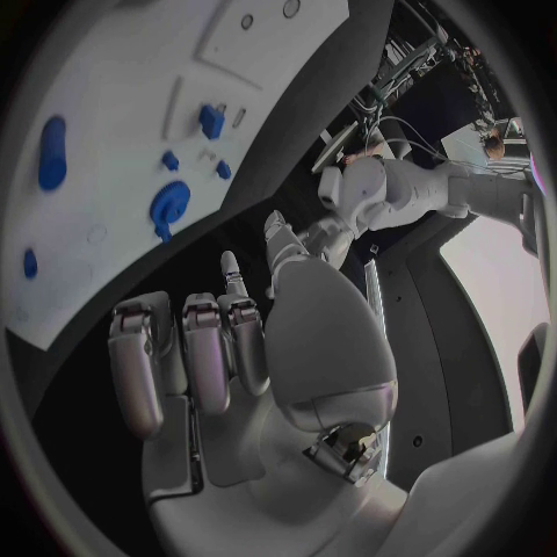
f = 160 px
Is it the surface at column 374, row 221 or the surface at column 250, row 165 that's closer to the camera?
Answer:
surface at column 374, row 221
Is it the surface at column 352, row 127 or the surface at column 367, row 281 that's closer to the camera?
Answer:
surface at column 352, row 127
Is it the surface at column 411, row 319 or the surface at column 288, row 160 that's closer to the camera?
Answer:
surface at column 288, row 160
Is the surface at column 396, row 205 less than 170mm out from the lens?
Answer:
No.
how far the surface at column 396, row 205 from the surface at column 367, row 281
Give it in mm. Leave out the unit.
Answer:
2876
Let me check the distance from the surface at column 352, row 127 to the surface at column 250, row 165. Give it in mm. Leave out the unit.
Answer:
1424
